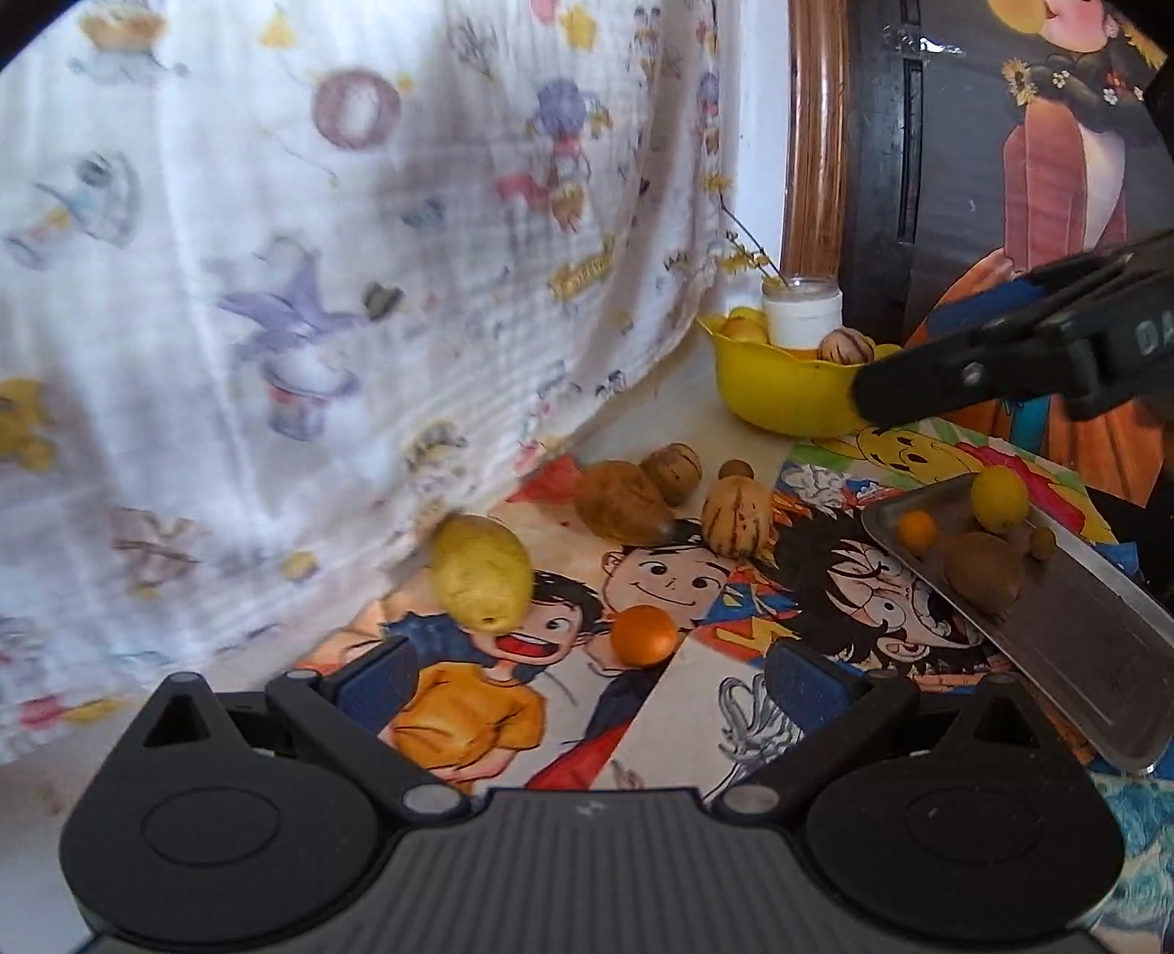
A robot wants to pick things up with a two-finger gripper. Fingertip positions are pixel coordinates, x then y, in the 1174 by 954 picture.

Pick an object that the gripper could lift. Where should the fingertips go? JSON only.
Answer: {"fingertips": [[698, 504], [775, 550]]}

